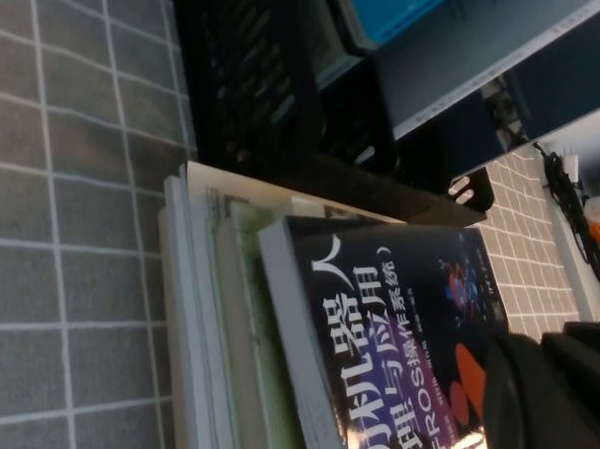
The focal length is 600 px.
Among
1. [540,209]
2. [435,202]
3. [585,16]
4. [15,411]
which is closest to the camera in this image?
[15,411]

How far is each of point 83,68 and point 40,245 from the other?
5.14 inches

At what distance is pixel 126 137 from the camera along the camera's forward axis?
1.218ft

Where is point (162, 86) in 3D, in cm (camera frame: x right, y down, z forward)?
(-9.4, -9.4, 40.9)

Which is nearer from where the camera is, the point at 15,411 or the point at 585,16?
the point at 15,411

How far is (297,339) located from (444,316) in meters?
0.131

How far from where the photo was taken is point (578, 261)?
101.0 centimetres

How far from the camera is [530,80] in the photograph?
45.2 centimetres

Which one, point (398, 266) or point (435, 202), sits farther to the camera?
point (435, 202)

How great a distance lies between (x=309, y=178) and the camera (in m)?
0.373

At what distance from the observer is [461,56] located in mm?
377

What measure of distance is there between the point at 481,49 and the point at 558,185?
79.5cm

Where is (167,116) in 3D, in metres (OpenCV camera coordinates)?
(-0.089, -0.072, 0.401)

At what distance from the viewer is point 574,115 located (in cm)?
43.1

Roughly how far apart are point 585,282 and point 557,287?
0.134 m

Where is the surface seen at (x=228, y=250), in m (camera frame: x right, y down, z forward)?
(-0.038, 0.014, 0.319)

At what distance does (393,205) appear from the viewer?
17.75 inches

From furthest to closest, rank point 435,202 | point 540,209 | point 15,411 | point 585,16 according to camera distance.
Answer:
point 540,209 > point 435,202 > point 585,16 > point 15,411

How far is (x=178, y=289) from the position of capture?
1.005ft

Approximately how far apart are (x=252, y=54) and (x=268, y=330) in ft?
0.595

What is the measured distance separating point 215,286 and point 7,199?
0.114 meters

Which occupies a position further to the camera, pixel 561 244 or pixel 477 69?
pixel 561 244

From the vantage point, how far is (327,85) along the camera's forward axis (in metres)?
0.400
